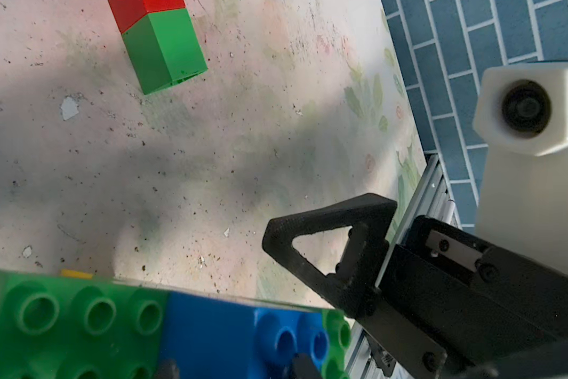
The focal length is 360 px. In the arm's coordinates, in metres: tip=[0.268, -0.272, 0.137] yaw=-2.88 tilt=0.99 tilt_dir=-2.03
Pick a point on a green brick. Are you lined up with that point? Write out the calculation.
Green brick: at (62, 337)
Going straight down, the gripper lands at: (233, 360)
Error right in the picture ≈ -0.035 m
Error up in the picture ≈ 0.006 m
Picture right, in the arm's axes = (cos(yaw), sin(yaw)) = (cos(-2.88), sin(-2.88)) = (-0.966, -0.259)
Picture up, in the arm's axes = (-sin(yaw), cos(yaw)) = (0.259, -0.966)
Move = error right × picture right + error up × picture up = -0.035 × (-0.966, -0.259) + 0.006 × (0.259, -0.966) = (0.035, 0.003) m
Goal = tip + move = (0.268, -0.272) + (0.035, 0.003) = (0.303, -0.269) m
Length of the move = √(0.035² + 0.003²) = 0.035 m
Lined up (within 0.02 m)? 0.035 ≥ 0.02, so no
